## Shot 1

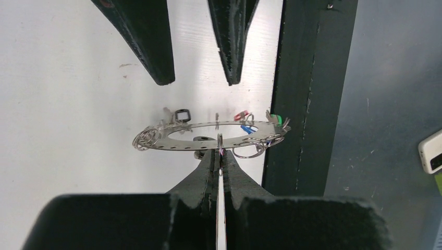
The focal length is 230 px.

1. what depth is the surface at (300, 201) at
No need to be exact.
33 mm.
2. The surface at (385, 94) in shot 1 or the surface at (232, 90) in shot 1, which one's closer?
The surface at (232, 90) in shot 1.
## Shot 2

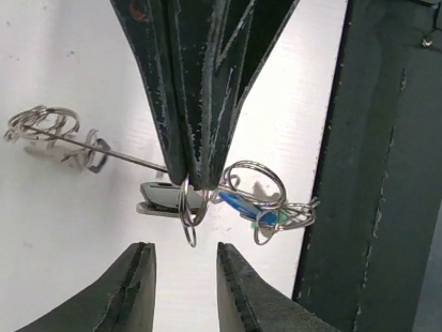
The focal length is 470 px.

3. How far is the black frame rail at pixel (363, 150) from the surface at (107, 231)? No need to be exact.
231 mm.
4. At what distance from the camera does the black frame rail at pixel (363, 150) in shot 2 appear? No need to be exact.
419 mm.
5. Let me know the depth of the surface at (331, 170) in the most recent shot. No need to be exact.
412 mm.
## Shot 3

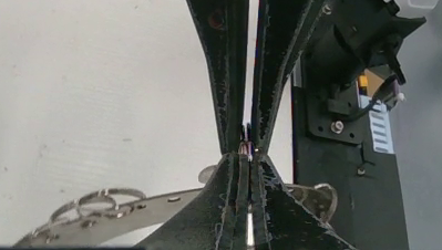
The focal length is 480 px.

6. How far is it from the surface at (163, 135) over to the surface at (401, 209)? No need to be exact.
269 mm.
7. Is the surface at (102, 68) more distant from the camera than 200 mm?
Yes.
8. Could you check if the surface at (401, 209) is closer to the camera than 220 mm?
No.
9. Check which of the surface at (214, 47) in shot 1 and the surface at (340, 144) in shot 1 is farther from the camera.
The surface at (340, 144) in shot 1.
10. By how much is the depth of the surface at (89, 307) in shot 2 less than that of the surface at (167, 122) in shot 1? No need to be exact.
268 mm.
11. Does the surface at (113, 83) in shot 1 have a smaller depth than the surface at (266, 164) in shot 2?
Yes.
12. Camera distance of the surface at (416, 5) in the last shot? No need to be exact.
427 mm.
